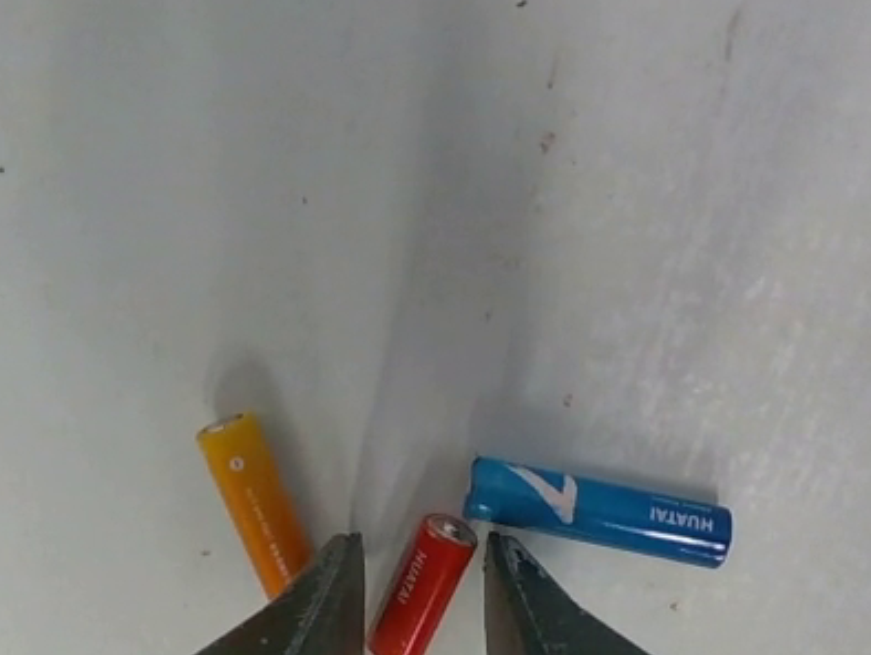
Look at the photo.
**I need the distance from the fingertips to the blue cylinder located at [525, 496]. Tell me briefly.**
Estimated at 0.022 metres.

